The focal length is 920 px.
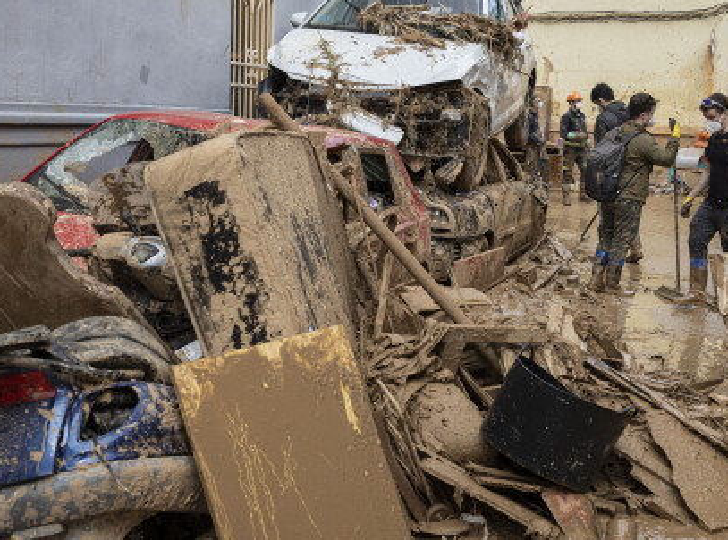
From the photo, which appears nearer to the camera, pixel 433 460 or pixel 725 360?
pixel 433 460

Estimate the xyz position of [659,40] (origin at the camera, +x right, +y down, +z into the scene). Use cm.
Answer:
(738, -575, 2239)

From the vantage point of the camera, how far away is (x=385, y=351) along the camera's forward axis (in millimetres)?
4252

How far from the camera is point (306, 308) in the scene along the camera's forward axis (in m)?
3.47

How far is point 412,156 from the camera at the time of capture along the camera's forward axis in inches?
308

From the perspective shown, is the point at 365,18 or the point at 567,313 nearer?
the point at 567,313

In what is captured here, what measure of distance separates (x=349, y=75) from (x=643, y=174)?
9.28 feet

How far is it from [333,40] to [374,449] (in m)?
6.27

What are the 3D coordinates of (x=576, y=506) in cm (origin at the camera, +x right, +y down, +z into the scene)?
(90, 100, 386)

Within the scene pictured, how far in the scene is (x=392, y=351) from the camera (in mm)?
4238

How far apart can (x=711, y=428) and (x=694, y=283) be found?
4.29 metres

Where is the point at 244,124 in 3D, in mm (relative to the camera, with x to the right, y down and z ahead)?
(-677, -826, 5213)

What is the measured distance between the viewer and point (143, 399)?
286 centimetres

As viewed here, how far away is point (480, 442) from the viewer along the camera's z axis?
4.02 m

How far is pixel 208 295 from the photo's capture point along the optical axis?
10.6ft

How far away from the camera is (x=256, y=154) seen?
3.46 m

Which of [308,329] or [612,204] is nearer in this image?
[308,329]

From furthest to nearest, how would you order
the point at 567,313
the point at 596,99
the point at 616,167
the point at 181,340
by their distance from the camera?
the point at 596,99, the point at 616,167, the point at 567,313, the point at 181,340

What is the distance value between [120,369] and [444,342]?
1.66 meters

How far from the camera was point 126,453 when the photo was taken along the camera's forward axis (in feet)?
9.03

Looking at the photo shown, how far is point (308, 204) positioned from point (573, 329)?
1.89 metres

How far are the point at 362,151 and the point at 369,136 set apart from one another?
341 millimetres

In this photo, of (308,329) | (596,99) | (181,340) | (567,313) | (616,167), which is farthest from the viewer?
(596,99)
